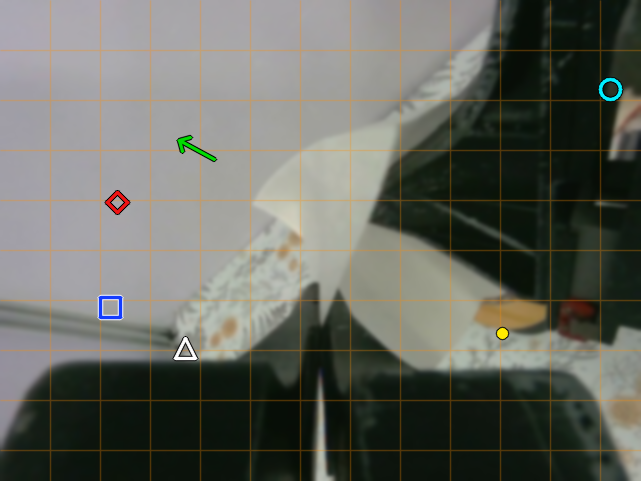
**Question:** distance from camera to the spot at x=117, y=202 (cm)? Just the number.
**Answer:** 58.9

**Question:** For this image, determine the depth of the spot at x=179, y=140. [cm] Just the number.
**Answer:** 56.5

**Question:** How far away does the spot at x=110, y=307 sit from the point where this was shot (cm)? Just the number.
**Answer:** 73.7

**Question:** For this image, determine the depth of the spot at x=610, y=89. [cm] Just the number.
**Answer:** 6.7

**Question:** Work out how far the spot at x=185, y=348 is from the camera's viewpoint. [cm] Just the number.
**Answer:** 78.5

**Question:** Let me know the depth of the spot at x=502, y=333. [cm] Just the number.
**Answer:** 47.8

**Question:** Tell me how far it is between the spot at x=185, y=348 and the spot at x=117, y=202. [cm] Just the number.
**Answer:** 33.7

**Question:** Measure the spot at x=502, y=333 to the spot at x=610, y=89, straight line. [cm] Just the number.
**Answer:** 46.4

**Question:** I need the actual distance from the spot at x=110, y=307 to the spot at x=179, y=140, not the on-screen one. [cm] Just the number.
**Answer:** 37.6

